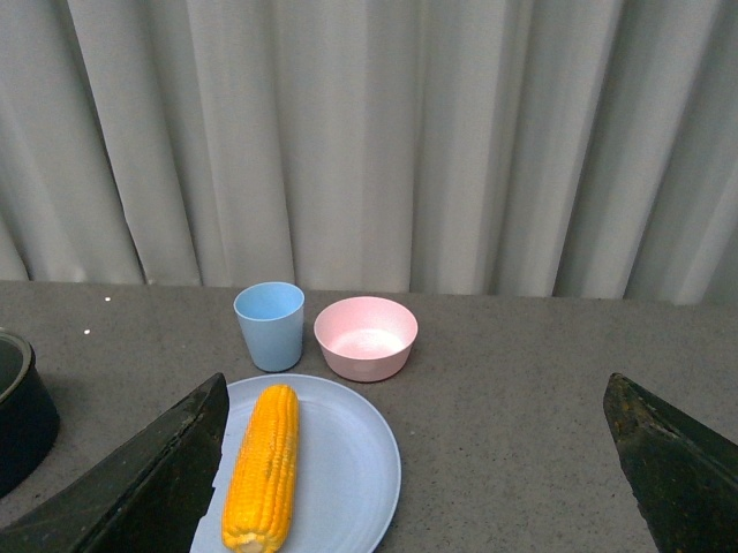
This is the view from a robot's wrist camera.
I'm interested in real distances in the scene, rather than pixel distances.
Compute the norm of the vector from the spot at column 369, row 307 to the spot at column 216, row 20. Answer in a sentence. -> They're about 36.6 centimeters apart.
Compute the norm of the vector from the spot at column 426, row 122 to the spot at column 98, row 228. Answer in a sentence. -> They're about 47.9 centimeters apart.
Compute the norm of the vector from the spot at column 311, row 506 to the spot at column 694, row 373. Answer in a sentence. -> They're about 45.8 centimeters apart.
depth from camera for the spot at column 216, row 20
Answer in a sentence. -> The spot at column 216, row 20 sits about 49.2 centimeters away.
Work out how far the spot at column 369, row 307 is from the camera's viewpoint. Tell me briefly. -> About 57.9 centimeters from the camera.
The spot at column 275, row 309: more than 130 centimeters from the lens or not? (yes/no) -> no
